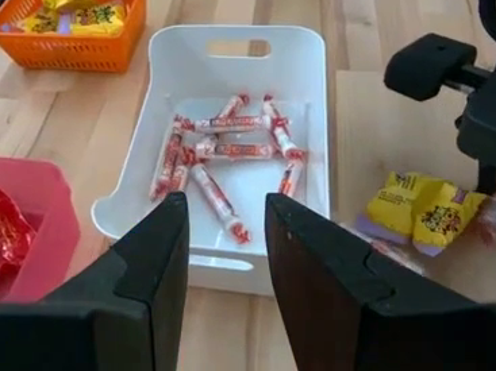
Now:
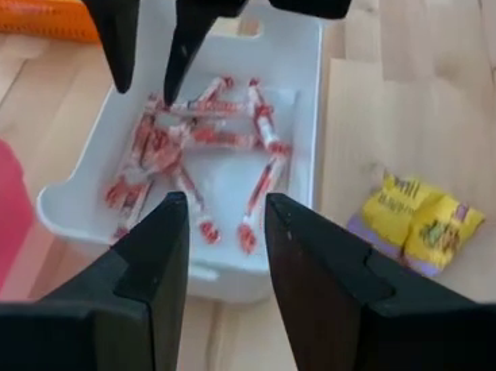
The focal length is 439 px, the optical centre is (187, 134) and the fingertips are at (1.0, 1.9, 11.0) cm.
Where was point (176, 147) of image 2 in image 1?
[203, 161]
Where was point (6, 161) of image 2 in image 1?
[55, 181]
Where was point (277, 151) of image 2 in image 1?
[294, 158]
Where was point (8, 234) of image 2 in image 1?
[63, 246]
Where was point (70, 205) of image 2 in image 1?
[119, 217]
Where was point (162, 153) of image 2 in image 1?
[191, 166]
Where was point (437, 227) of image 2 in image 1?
[437, 212]
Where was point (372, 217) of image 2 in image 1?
[376, 212]
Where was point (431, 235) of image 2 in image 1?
[432, 220]
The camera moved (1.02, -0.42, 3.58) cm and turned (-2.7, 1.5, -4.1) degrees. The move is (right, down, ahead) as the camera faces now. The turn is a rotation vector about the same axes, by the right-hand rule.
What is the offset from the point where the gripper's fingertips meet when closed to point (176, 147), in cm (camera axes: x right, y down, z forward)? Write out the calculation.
In image 1: (203, 161)
Lens distortion: small
Without the rotation = (203, 161) rotated by (2.7, -1.5, 4.1) degrees = (190, 141)
Disparity in x = 190 - 176 = 14 px
Pixels from centre = 190 - 187 = 3 px
Depth = (focal length * move right - pixels from centre * move ahead) / disparity = (439 * 1.02 - 3 * 3.58) / 14 = (447.78 - 10.74) / 14 = 437.04 / 14 = 31.2 cm
Right of the camera = (x - centre x) * depth / focal length = (176 - 187) * 31.2 / 439 = -0.8 cm
Down from the camera = (y - centre y) * depth / focal length = (147 - 134) * 31.2 / 439 = 0.9 cm
Offset = (right, down, depth) - fingertips = (-0.8, 0.9, 31.2) - (1.0, 1.9, 11.0) = (-1.8, -1.0, 20.2) cm
Between the fingers? no
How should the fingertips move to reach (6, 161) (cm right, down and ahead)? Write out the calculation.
In image 1: (55, 181)
Lens distortion: small
Without the rotation = (55, 181) rotated by (2.7, -1.5, 4.1) degrees = (41, 150)
Disparity in x = 41 - 6 = 35 px
Pixels from centre = 41 - 187 = -146 px
Depth = (focal length * move right - pixels from centre * move ahead) / disparity = (439 * 1.02 - (-146) * 3.58) / 35 = (447.78 - (-522.68)) / 35 = 970.46 / 35 = 27.7 cm
Right of the camera = (x - centre x) * depth / focal length = (6 - 187) * 27.7 / 439 = -11.4 cm
Down from the camera = (y - centre y) * depth / focal length = (161 - 134) * 27.7 / 439 = 1.7 cm
Offset = (right, down, depth) - fingertips = (-11.4, 1.7, 27.7) - (1.0, 1.9, 11.0) = (-12.4, -0.2, 16.7) cm
Between the fingers? no
